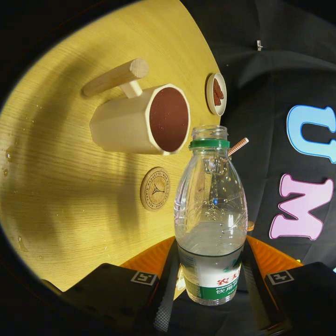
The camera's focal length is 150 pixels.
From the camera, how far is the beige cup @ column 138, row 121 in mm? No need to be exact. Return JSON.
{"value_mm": 130}
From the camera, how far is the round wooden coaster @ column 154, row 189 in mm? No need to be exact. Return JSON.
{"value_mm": 299}
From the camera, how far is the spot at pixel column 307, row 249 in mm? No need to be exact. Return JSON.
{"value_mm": 396}
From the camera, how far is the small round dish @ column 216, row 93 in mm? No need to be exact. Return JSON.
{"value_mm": 521}
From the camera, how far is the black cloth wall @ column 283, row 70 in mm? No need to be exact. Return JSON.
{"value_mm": 517}
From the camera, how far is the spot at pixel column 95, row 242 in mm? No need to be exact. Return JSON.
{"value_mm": 184}
